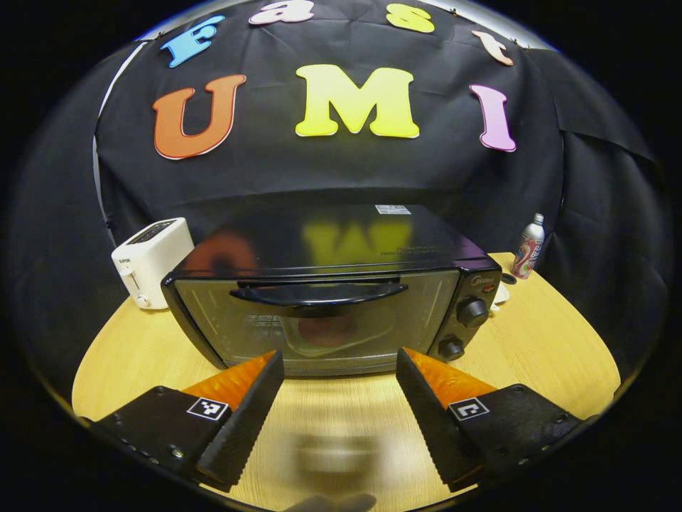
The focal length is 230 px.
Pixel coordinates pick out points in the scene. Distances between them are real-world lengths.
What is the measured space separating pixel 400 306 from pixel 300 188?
46.2cm

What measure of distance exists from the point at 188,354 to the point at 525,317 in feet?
1.987

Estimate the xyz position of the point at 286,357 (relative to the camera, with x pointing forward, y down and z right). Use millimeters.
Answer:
(222, 126, -61)

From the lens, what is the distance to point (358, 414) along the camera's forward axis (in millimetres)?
203

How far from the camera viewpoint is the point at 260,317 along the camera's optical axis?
18.6cm

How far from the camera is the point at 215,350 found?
0.214 metres

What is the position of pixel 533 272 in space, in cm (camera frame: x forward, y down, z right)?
(45.2, 4.7, 52.3)

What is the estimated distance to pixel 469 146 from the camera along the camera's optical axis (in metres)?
0.521

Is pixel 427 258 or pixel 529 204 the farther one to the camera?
pixel 529 204

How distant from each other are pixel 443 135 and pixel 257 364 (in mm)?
695

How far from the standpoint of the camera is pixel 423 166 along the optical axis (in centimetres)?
54.8

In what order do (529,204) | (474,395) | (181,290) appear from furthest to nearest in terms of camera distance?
(529,204) → (181,290) → (474,395)

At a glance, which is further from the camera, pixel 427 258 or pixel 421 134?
pixel 421 134

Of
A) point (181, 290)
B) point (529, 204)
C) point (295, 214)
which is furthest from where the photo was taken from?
point (529, 204)

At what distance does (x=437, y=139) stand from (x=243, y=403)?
701 mm

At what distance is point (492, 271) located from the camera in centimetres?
16.8

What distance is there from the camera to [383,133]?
50.3 cm

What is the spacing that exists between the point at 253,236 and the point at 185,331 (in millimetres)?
144

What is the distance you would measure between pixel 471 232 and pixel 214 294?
73.6 cm

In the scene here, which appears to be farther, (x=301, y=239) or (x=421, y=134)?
(x=421, y=134)

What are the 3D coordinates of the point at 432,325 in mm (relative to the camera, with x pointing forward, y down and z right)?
(202, 78, 90)

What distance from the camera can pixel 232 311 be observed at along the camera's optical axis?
0.590 feet

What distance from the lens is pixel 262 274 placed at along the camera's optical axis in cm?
16.4
